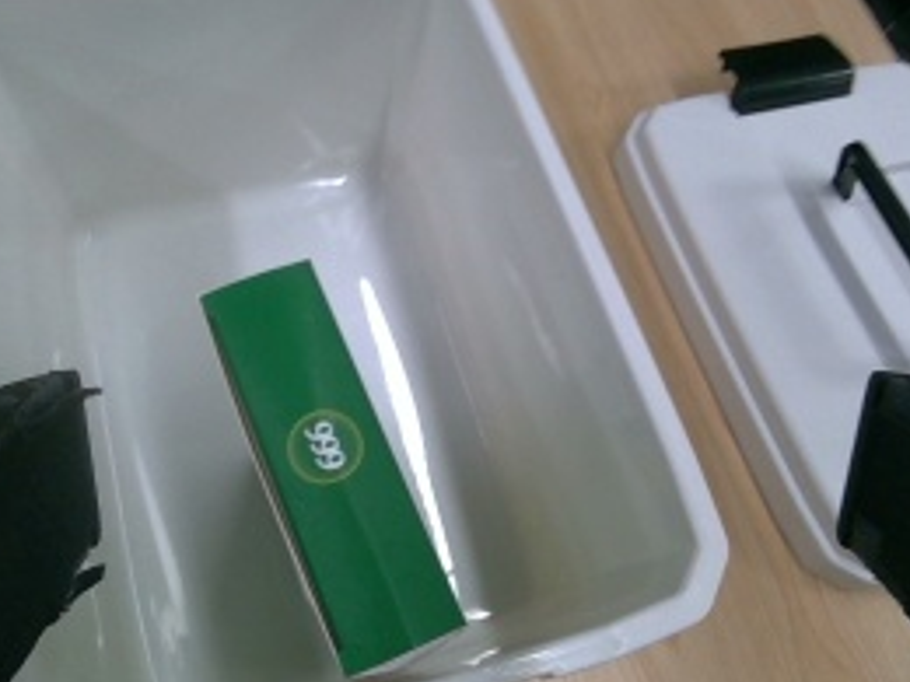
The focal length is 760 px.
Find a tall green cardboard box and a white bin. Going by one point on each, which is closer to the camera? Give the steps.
Tall green cardboard box: pixel (376, 585), depth ≈ 15.7 cm
White bin: pixel (201, 117), depth ≈ 30.1 cm
Depths: 15.7 < 30.1
Answer: tall green cardboard box
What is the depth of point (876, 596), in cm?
30.9
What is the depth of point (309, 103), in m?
0.31
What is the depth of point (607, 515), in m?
0.23
